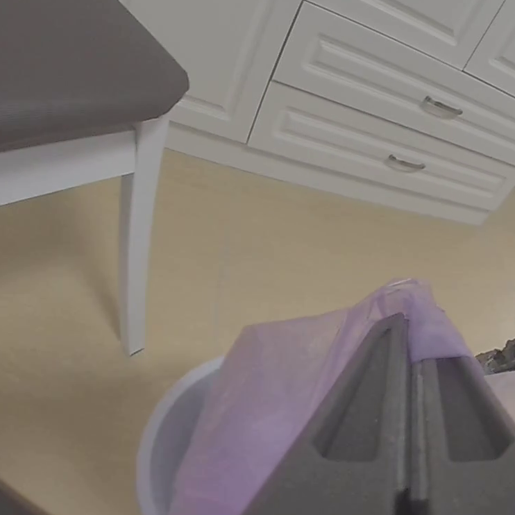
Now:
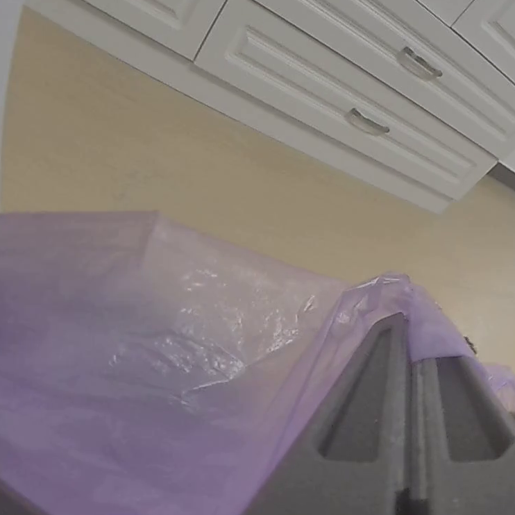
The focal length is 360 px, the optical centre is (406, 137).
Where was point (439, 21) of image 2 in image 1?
[452, 69]
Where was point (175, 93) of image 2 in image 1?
[235, 171]
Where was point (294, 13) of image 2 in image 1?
[326, 89]
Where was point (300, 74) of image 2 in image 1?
[340, 136]
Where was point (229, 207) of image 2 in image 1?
[306, 264]
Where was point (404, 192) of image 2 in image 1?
[446, 213]
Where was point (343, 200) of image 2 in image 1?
[396, 234]
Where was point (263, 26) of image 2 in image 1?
[301, 104]
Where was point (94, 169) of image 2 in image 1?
[192, 259]
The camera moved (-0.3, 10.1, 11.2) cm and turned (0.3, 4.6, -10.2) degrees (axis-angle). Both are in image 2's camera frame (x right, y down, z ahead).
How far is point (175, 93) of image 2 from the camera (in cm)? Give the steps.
In image 1: (235, 171)
Lens distortion: too large to triangulate
Estimated depth ≈ 68.7 cm
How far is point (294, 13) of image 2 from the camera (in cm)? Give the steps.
In image 1: (326, 89)
Lens distortion: too large to triangulate
Estimated depth ≈ 65.5 cm
